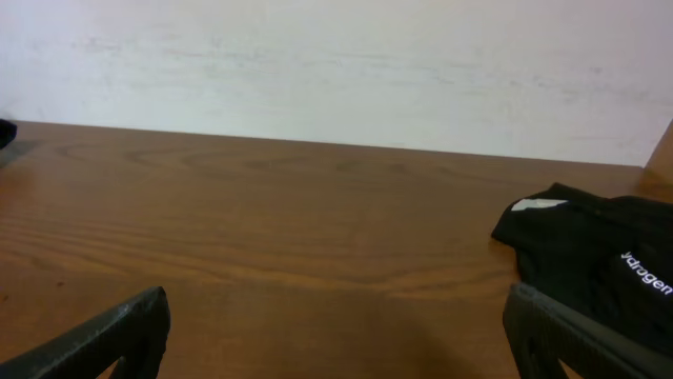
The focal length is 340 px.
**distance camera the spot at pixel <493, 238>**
It's 40.2 centimeters away.

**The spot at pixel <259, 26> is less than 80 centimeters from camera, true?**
Yes.

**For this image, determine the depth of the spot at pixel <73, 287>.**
30.2 centimeters.

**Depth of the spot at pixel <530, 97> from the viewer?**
Close to 54.6 centimeters.

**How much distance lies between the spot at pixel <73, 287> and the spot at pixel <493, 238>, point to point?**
Roughly 43.5 centimeters in a straight line.

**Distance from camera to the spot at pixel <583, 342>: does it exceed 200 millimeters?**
No.

